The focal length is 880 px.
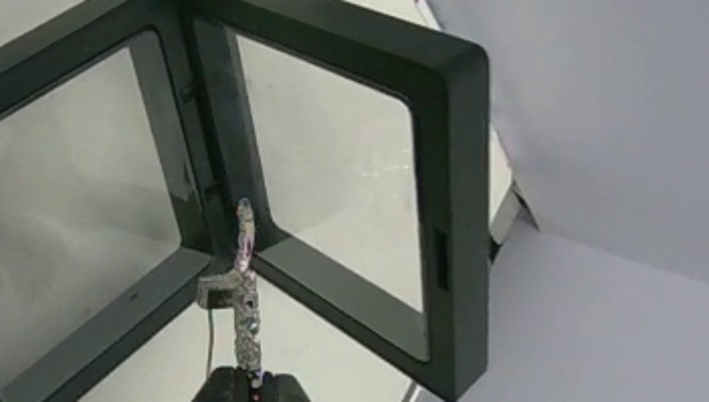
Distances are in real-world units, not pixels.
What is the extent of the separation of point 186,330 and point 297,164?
50 millimetres

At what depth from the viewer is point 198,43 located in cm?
16.8

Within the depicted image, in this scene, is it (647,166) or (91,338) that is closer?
(91,338)

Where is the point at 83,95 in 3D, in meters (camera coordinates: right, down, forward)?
(-0.050, -0.019, 0.159)

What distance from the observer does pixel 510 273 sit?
1.338 feet

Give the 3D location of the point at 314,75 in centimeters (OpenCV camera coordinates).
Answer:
(-0.8, -2.4, 17.0)

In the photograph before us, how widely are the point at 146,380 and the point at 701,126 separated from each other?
16.9 cm

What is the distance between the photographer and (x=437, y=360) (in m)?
0.16

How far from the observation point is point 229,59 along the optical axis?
0.17 meters

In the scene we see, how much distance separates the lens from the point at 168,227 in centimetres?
18.7

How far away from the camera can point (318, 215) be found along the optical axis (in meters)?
0.19

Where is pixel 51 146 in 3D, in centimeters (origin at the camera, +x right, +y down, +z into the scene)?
(-5.5, -1.0, 15.6)

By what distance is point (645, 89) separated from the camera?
10.02 inches

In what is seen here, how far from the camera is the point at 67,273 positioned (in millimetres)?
168

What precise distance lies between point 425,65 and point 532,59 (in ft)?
0.51

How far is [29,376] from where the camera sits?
16.5 cm

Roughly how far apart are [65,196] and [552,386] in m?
0.27

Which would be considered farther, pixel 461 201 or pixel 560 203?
pixel 560 203

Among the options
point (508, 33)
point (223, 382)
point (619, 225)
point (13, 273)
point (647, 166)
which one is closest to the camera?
point (223, 382)

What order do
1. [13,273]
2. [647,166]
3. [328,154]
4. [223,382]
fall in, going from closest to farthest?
[223,382] < [13,273] < [328,154] < [647,166]

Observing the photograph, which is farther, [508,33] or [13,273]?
[508,33]

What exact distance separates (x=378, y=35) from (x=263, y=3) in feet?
0.08

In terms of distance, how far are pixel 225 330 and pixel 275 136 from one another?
58 mm
